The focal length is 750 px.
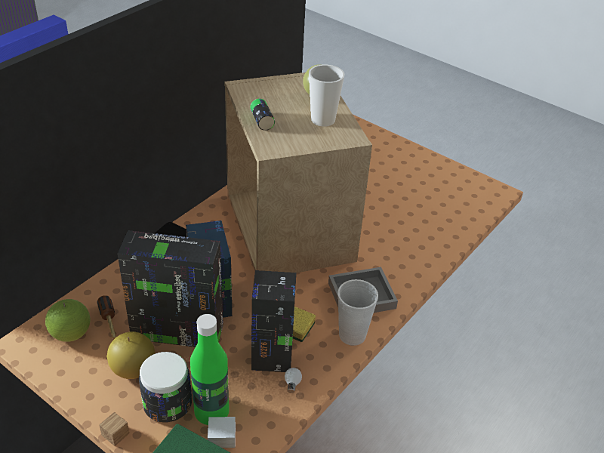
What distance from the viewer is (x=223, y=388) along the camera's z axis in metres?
1.232

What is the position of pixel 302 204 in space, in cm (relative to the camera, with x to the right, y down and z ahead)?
(0.1, -4.3, 144.4)

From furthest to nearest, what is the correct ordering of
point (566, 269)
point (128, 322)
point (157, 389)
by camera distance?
point (566, 269) → point (128, 322) → point (157, 389)

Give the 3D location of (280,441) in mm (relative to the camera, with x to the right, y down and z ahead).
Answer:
(-36, 360, 1263)

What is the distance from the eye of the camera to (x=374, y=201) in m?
1.754

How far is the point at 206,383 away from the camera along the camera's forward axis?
1.203 meters

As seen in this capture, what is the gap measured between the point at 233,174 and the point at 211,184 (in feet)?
0.972

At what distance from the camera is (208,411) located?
1.254 m

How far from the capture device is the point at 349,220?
1511 millimetres

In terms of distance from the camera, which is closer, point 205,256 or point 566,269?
point 205,256

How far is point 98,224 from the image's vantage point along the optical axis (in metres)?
1.694

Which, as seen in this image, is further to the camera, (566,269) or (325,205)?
(566,269)

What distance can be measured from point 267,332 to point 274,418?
5.83 inches

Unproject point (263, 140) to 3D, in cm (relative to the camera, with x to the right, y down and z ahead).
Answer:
(-7.2, -16.0, 139.5)

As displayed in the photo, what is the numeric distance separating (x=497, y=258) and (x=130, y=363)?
64.77 inches

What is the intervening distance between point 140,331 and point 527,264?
5.311 ft

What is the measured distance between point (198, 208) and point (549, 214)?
1.599 metres

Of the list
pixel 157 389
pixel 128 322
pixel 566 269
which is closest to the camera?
pixel 157 389

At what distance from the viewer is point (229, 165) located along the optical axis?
167.3cm

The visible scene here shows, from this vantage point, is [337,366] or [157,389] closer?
[157,389]

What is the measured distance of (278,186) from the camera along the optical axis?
55.00 inches

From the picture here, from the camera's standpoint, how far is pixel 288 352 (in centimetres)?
133.2

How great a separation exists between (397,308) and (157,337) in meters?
0.473
